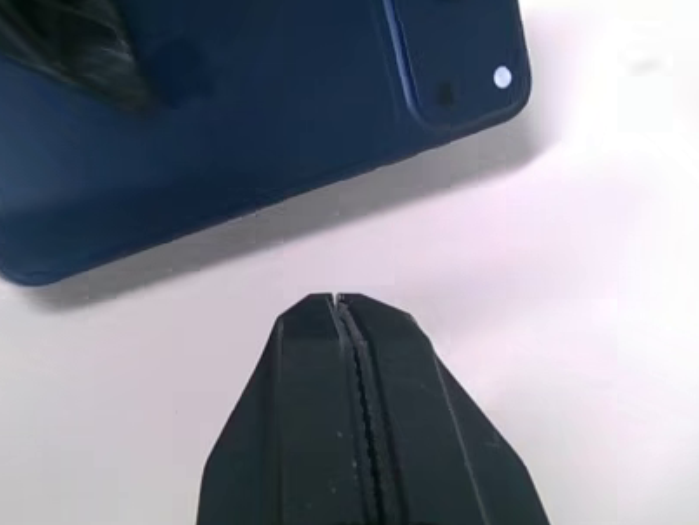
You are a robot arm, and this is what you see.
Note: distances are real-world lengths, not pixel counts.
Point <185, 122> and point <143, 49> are 1.6 centimetres apart.
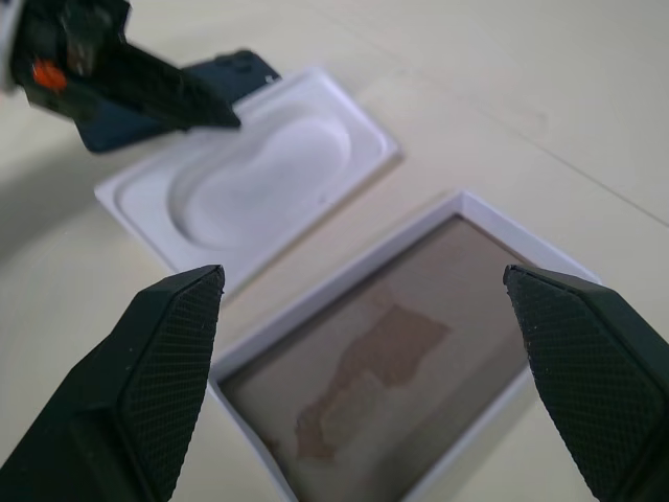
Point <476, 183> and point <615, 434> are 20.2 centimetres apart.
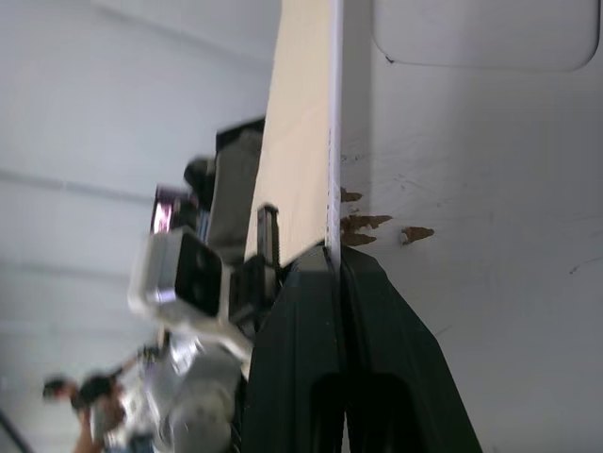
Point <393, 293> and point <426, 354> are 1.3 centimetres apart.
